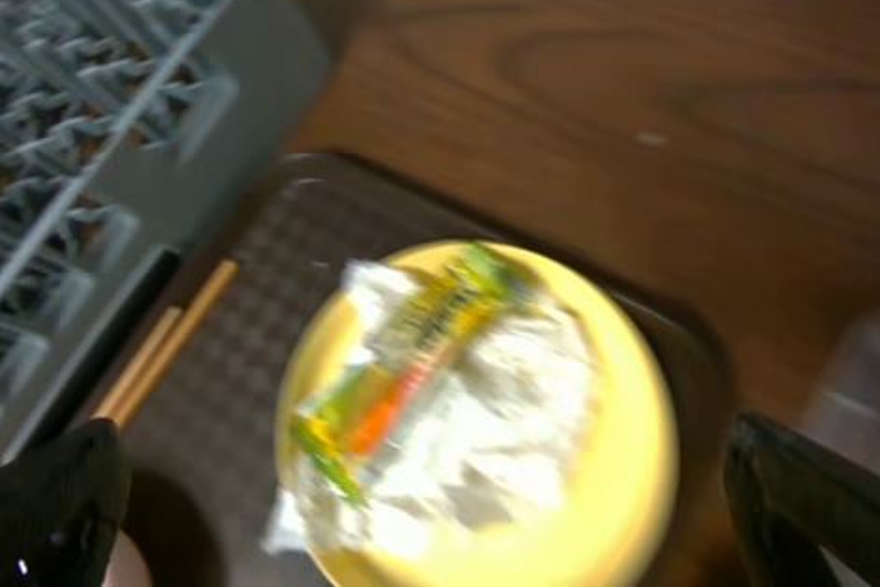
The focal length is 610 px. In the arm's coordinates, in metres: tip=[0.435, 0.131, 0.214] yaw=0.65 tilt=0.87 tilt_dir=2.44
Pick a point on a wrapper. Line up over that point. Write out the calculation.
Wrapper: pixel (410, 354)
Spot straight below the gripper: (526, 497)
Offset right in the image: about -0.051 m
Offset up in the image: about 0.065 m
Image right, in the arm's axes = (cos(yaw), sin(yaw)) = (cos(0.65), sin(0.65)) = (0.796, 0.605)
Image up, in the arm's axes = (-sin(yaw), cos(yaw)) = (-0.605, 0.796)
Move = offset right * image right + offset up * image up = -0.051 * (0.796, 0.605) + 0.065 * (-0.605, 0.796) = (-0.080, 0.021) m
New position = tip + move = (0.435, 0.131) + (-0.080, 0.021) = (0.355, 0.152) m
Length of the move = sqrt((-0.080)^2 + 0.021^2) = 0.083 m
Lined up already (within 0.02 m)? 0.083 >= 0.02, so no
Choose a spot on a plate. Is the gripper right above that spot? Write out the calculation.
Plate: pixel (641, 473)
Spot straight below the gripper: (526, 497)
Offset right in the image: about 0.051 m
Offset up in the image: about 0.009 m
Image right, in the arm's axes = (cos(yaw), sin(yaw)) = (cos(0.65), sin(0.65)) = (0.796, 0.605)
Image up, in the arm's axes = (-sin(yaw), cos(yaw)) = (-0.605, 0.796)
Move = offset right * image right + offset up * image up = 0.051 * (0.796, 0.605) + 0.009 * (-0.605, 0.796) = (0.035, 0.038) m
New position = tip + move = (0.435, 0.131) + (0.035, 0.038) = (0.470, 0.169) m
Length of the move = sqrt(0.035^2 + 0.038^2) = 0.052 m
Lined up (within 0.02 m)? 0.052 >= 0.02, so no
